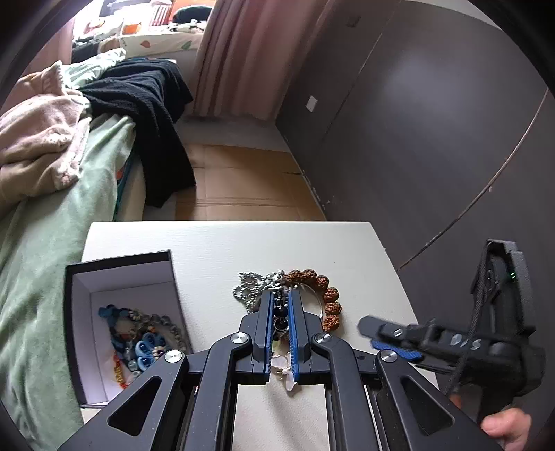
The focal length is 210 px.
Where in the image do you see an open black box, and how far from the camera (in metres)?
(121,323), 0.145 metres

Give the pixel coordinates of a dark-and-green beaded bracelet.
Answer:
(281, 314)

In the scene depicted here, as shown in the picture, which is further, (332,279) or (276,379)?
(332,279)

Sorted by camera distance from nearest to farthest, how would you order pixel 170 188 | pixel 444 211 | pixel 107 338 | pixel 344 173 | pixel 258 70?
pixel 107 338 < pixel 444 211 < pixel 170 188 < pixel 344 173 < pixel 258 70

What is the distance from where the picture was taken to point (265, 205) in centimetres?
94.4

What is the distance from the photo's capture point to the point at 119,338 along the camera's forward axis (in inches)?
5.29

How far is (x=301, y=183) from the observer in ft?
3.728

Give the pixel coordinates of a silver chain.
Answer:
(248, 290)

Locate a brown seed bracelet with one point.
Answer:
(326, 295)

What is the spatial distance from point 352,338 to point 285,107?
1.538 meters

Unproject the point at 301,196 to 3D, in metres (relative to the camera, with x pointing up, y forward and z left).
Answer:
(0.227, 1.065, -0.113)

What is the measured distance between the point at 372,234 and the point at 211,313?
285 mm

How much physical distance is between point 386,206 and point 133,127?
824 mm

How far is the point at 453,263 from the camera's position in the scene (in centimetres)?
45.9

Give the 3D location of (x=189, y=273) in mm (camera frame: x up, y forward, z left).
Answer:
(-34, 210, 94)

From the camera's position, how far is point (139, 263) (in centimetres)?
14.9

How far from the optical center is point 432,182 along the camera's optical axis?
1.679ft

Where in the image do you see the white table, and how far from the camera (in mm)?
(215, 250), 237 mm

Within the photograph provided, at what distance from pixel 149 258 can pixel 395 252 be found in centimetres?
72.3

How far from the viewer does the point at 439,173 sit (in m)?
0.486

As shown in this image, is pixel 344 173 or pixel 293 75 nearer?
pixel 344 173

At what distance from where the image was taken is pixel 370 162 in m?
0.740
